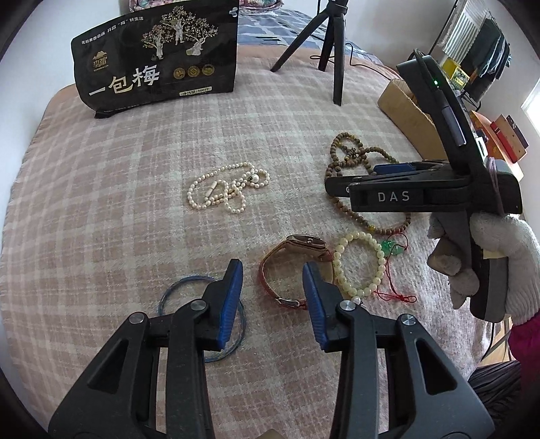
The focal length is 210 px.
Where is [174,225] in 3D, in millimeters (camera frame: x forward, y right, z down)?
(166, -82, 11)

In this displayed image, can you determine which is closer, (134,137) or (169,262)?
(169,262)

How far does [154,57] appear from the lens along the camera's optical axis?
0.179m

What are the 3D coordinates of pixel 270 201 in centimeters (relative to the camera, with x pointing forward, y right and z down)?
(19.0, 0.0, -1.0)

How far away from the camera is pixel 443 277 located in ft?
0.590

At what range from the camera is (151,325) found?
6.7cm

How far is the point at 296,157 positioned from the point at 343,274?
0.129 m

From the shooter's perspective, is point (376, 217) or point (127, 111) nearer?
point (376, 217)

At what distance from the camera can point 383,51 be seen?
4.268 feet

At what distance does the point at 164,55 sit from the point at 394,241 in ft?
1.156

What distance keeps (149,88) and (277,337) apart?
322 mm

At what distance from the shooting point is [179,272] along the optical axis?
15.0 cm

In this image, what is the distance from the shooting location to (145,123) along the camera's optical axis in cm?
21.5

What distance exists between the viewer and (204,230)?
0.168 metres

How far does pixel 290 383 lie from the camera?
12.4 centimetres

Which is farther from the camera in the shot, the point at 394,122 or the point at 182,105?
the point at 394,122

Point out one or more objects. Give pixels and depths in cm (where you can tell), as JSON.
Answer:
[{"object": "pink plaid blanket", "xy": [118, 189], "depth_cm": 17.0}, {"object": "pearl necklace", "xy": [226, 187]}, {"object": "cream bead bracelet", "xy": [359, 263]}, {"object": "black snack bag", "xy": [159, 57], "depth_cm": 18.2}, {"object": "thin blue ring", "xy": [174, 286]}, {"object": "black tripod", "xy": [332, 41]}]

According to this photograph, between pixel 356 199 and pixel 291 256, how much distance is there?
0.072m
